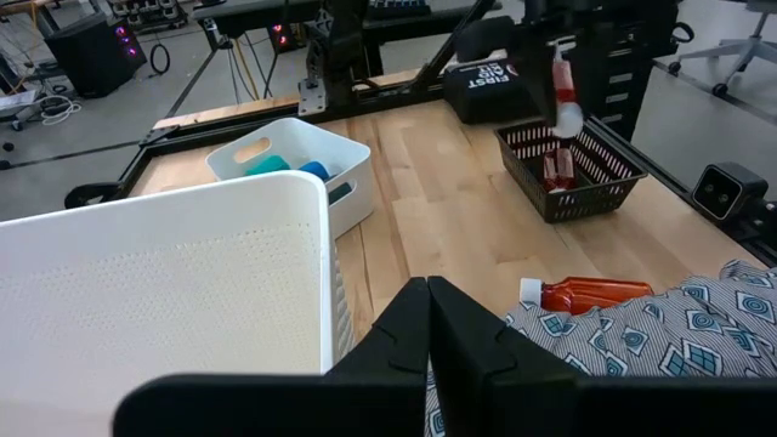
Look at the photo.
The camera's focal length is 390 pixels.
estimated depth of the white cap at column 571, row 120 (inches): 15
required vertical gripper shift to the red bottle at column 571, row 296, wrist frame (inches; count up as positive): -5
range to the small black slotted basket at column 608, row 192 from gripper tips (inches): 15
